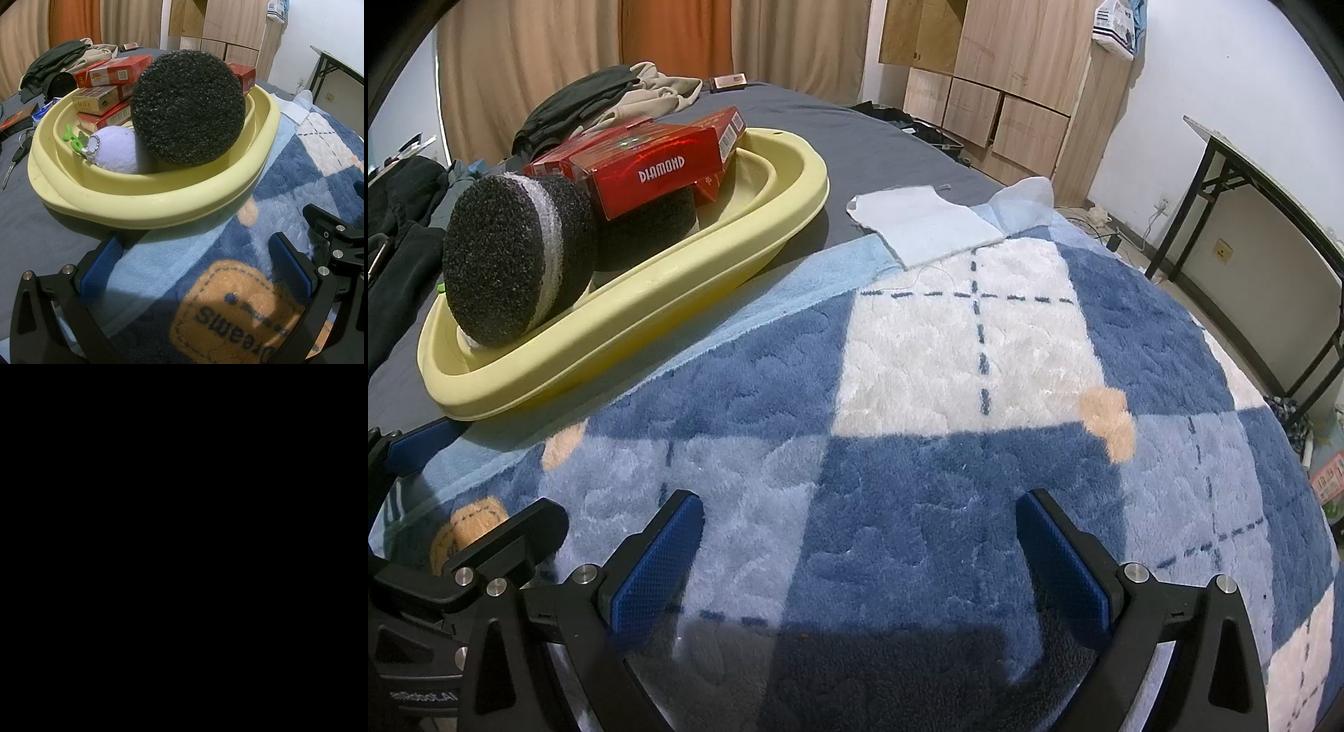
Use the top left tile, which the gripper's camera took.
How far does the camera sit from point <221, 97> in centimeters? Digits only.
8.3

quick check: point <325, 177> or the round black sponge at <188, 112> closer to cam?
round black sponge at <188, 112>

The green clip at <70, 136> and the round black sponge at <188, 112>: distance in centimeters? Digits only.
8.1

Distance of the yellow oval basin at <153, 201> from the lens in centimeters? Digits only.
7.9

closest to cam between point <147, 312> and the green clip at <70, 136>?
point <147, 312>

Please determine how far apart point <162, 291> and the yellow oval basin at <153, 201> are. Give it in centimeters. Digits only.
4.9

